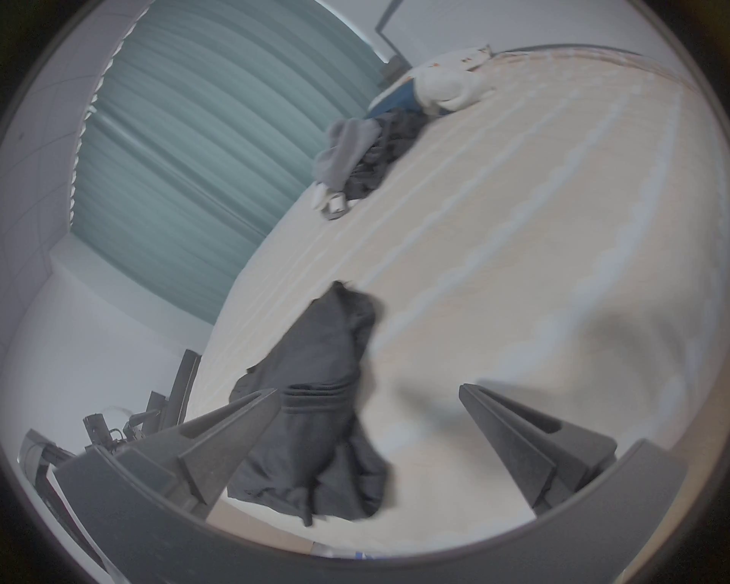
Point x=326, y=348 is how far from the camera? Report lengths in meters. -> 0.178 meters.
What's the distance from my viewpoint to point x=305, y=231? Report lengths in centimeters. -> It's 54.2 centimeters away.
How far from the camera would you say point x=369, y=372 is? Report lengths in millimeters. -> Somewhere near 157 millimeters.
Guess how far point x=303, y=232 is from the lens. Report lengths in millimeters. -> That's 555 millimeters.
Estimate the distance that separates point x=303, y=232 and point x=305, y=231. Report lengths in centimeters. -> About 1.7 centimeters apart.
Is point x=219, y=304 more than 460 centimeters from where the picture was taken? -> no
